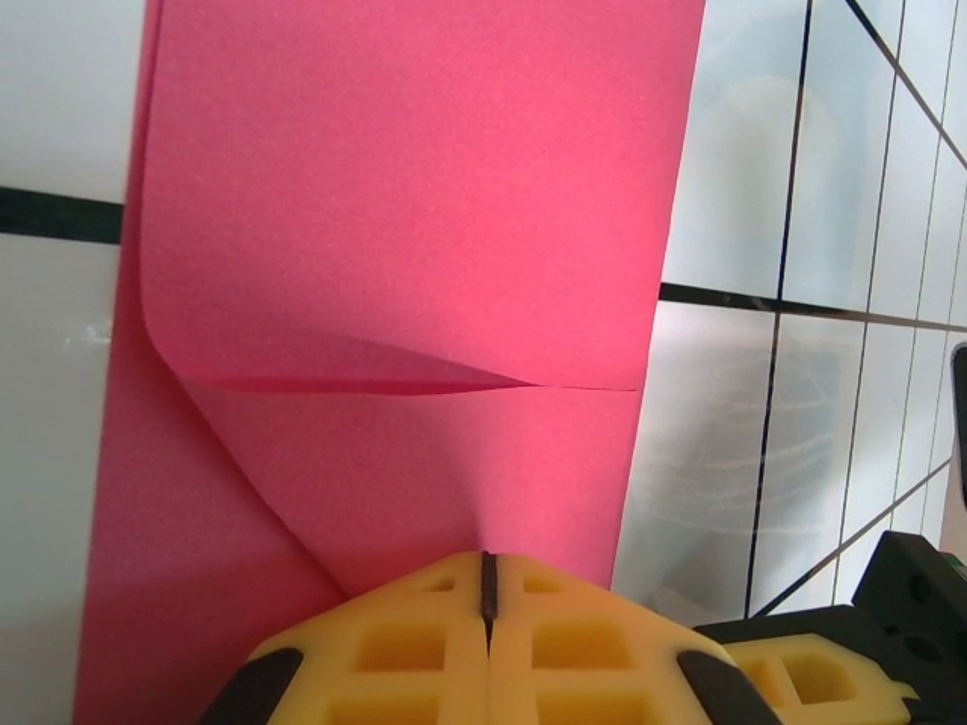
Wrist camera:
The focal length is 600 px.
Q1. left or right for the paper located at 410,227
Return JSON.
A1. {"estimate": "left"}

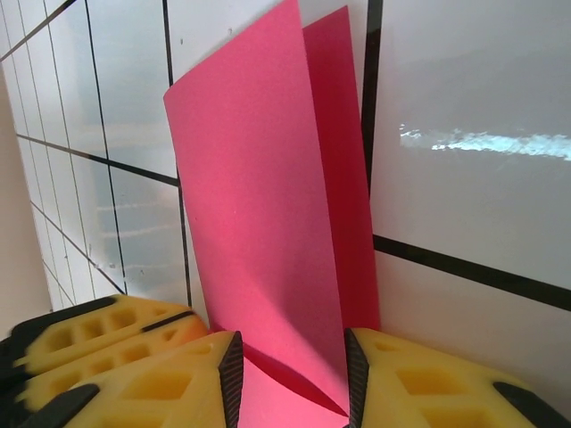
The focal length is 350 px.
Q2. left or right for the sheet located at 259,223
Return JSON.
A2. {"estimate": "left"}

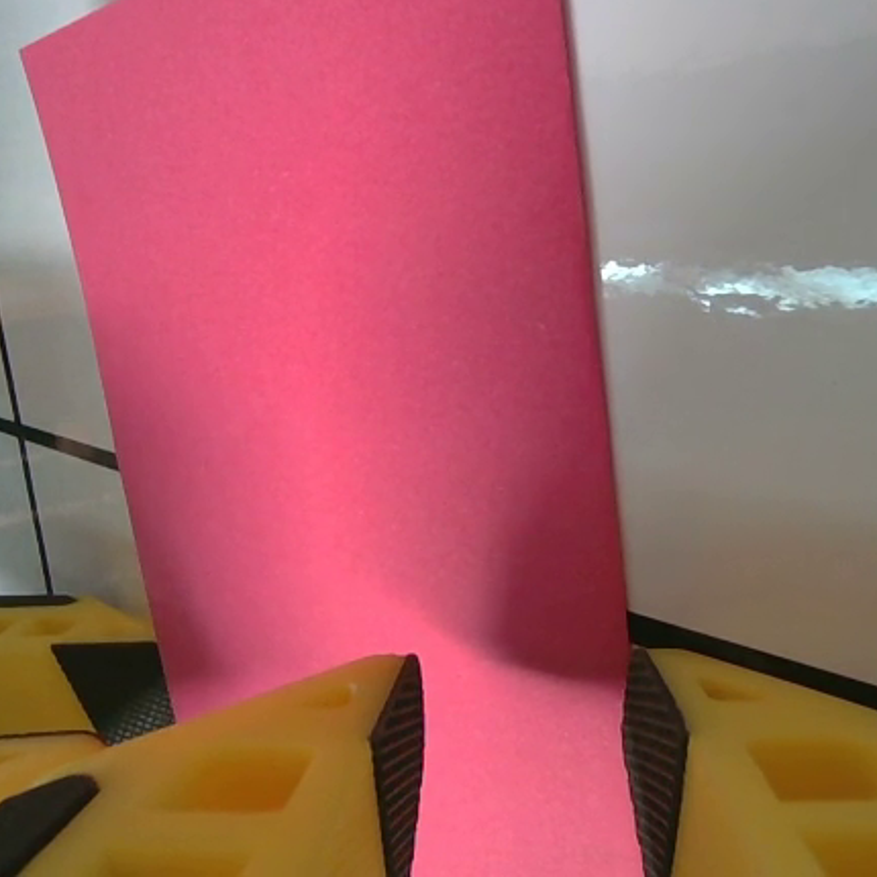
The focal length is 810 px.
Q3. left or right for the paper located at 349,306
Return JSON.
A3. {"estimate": "left"}

